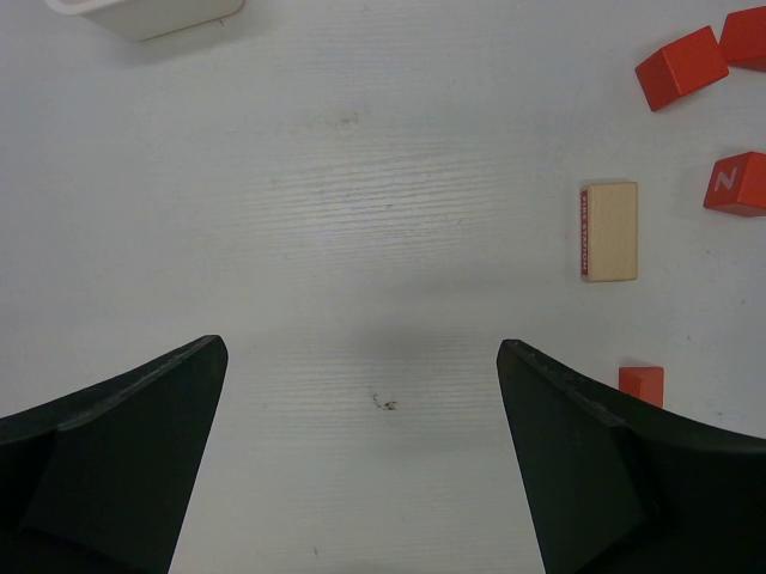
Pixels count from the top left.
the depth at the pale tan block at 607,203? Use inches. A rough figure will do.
11
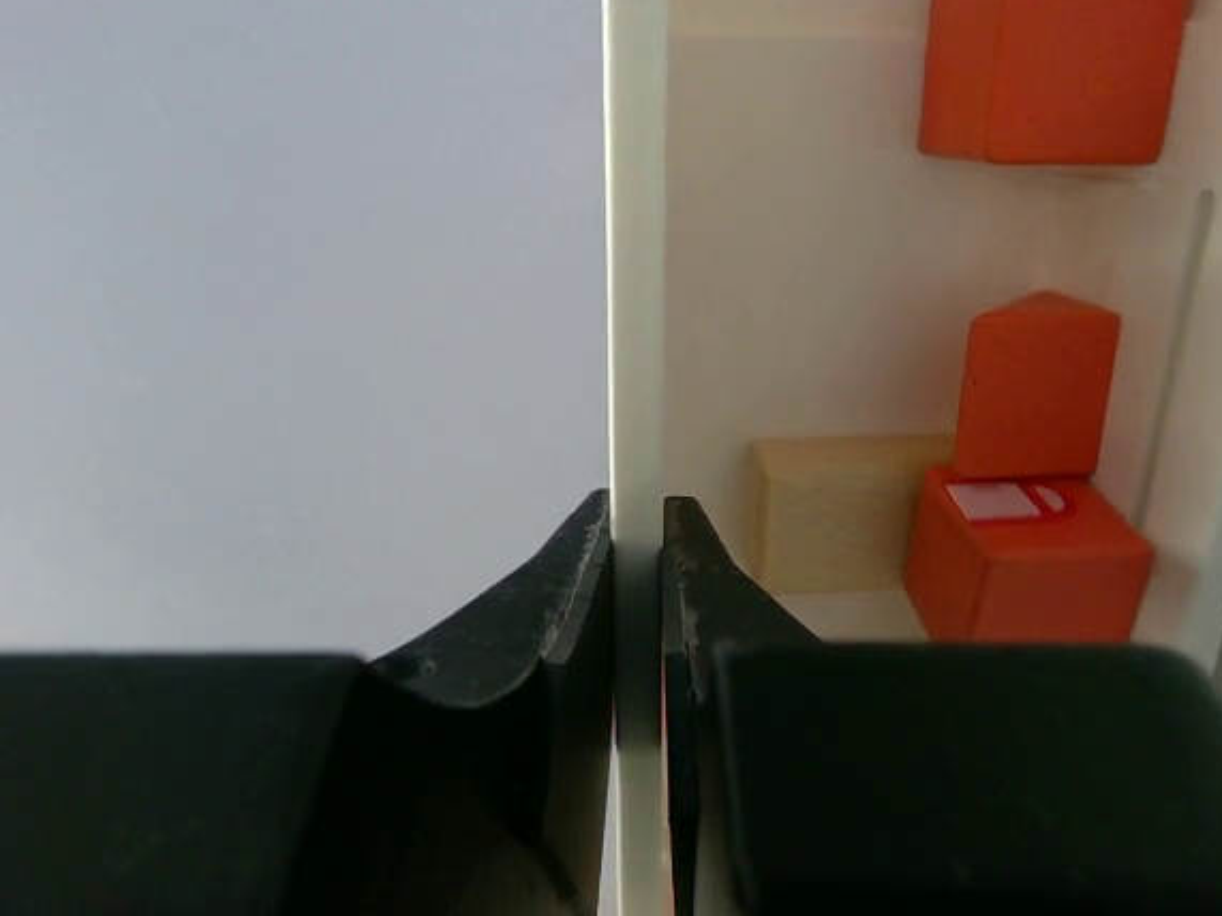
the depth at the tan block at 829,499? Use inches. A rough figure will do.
7
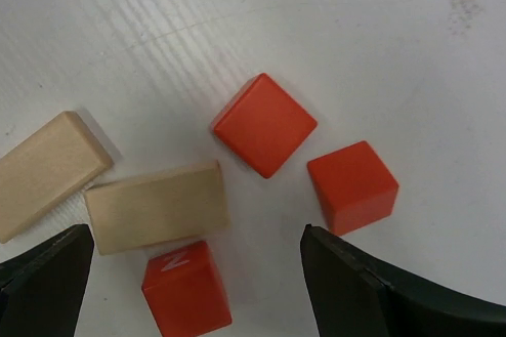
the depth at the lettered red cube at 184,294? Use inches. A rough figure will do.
6
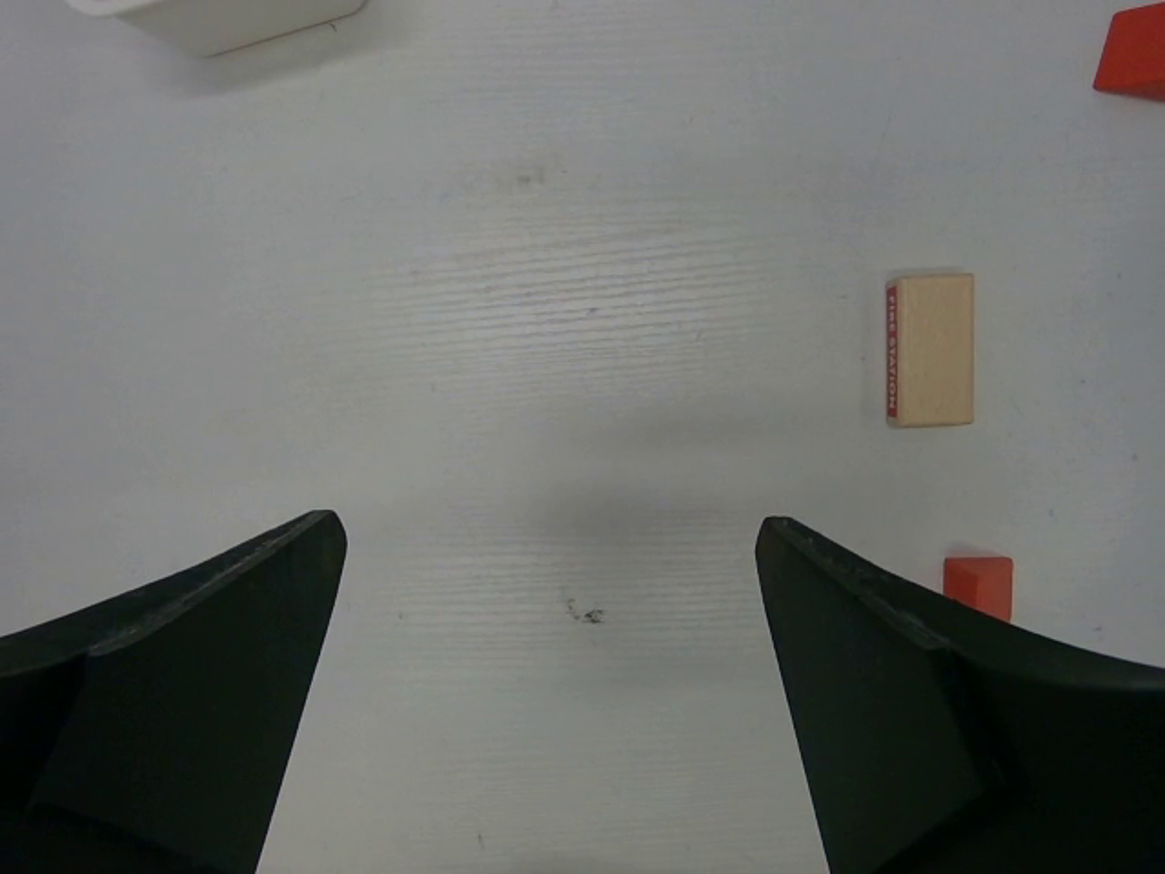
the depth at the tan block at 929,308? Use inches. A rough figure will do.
11
